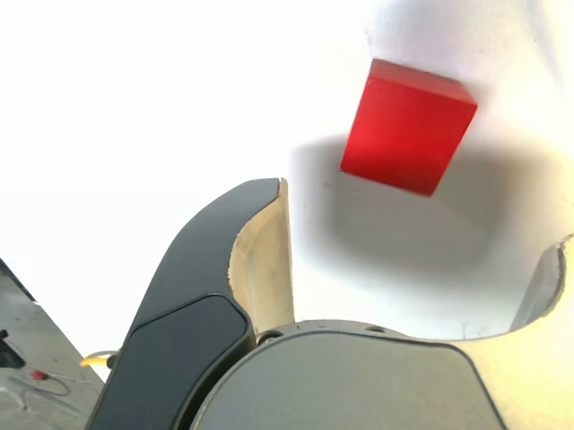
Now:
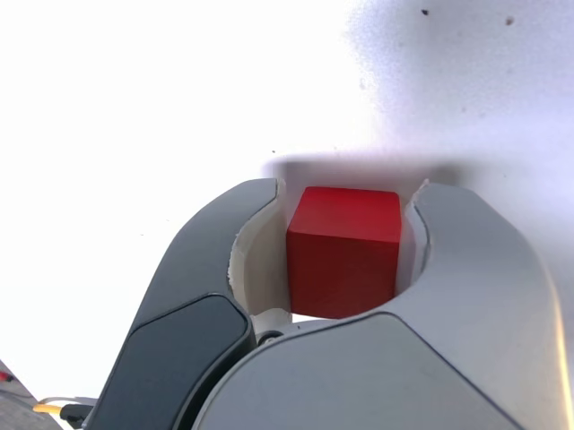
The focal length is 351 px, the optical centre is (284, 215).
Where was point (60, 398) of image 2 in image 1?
[105, 352]
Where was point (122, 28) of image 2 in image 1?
out of view
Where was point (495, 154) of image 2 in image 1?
[522, 19]
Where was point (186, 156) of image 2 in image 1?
[225, 65]
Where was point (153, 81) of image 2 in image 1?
out of view
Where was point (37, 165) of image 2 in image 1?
[85, 96]
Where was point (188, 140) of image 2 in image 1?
[227, 48]
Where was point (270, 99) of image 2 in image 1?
out of view
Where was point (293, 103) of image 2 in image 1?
out of view
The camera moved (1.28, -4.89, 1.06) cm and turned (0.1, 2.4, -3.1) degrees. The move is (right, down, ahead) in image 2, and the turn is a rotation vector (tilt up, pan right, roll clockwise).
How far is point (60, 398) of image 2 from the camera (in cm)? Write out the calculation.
In image 1: (105, 352)
Lens distortion: small
Corrected for the turn = (105, 352) rotated by (-0.1, -2.4, 3.1) degrees = (79, 345)
Parallax in y = 345 − 398 = -53 px
Pixels from centre = 345 − 215 = 130 px
Depth = (focal length × move down − pixels from centre × move ahead) ÷ parallax = (351 × (-4.89) − 130 × 1.06) ÷ (-53) = (-1716.39 − 137.8) ÷ (-53) = -1854.19 ÷ (-53) = 35.0 cm
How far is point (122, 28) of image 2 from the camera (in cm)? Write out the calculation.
In image 1: out of view, so can't triangulate
Depth by eye ≈ 13.8 cm
